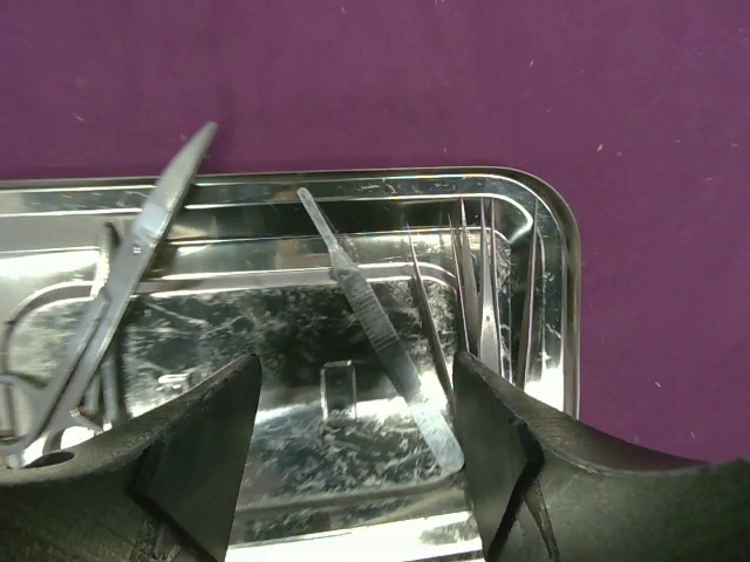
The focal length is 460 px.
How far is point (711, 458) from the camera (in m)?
0.20
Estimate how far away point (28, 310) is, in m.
0.15
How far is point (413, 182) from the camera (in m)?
0.17
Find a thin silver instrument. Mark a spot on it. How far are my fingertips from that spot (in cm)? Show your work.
Where the fingertips would meet: pixel (357, 360), depth: about 14.8 cm
Thin silver instrument: pixel (360, 295), depth: about 17.1 cm
Forward = object depth - fingertip depth = 17.1 - 14.8 = 2.3 cm
Right of the fingertips: about 0.0 cm
Down from the fingertips: about -2.0 cm
Total distance = sqrt(forward^2 + right^2 + down^2) = sqrt(2.3^2 + 0.0^2 + (-2.0)^2) = 3.0 cm
